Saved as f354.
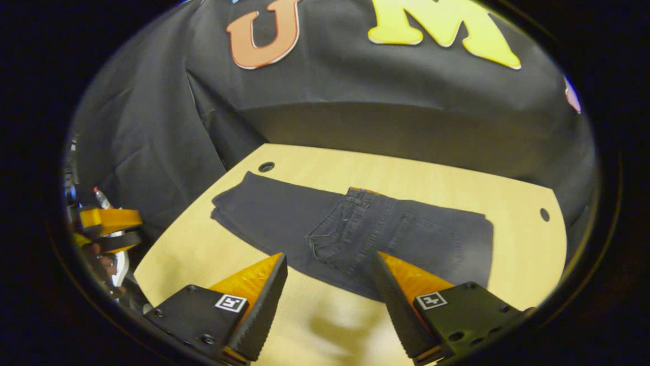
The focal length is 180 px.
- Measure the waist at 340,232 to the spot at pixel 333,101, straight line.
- 342 mm
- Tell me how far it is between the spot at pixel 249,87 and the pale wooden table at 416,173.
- 572 mm
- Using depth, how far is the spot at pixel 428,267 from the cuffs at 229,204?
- 460 mm
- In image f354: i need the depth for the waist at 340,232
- 275 mm
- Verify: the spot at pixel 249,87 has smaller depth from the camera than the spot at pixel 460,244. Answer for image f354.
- nope
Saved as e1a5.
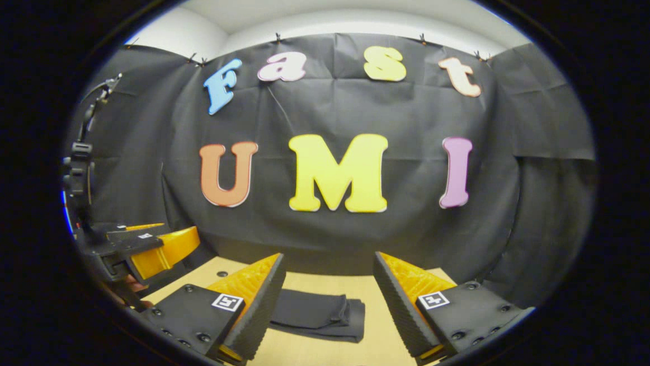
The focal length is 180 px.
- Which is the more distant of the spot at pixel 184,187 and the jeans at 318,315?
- the spot at pixel 184,187
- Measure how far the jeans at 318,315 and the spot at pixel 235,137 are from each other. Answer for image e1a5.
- 799 mm
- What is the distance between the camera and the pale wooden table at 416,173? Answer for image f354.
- 423 mm
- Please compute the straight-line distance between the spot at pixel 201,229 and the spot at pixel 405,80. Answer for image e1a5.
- 1240 mm
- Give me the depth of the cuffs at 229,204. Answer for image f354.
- 419 mm
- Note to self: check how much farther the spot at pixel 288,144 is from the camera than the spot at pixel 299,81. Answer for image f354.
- 250 mm
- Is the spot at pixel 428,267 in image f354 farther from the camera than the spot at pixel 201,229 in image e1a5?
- nope
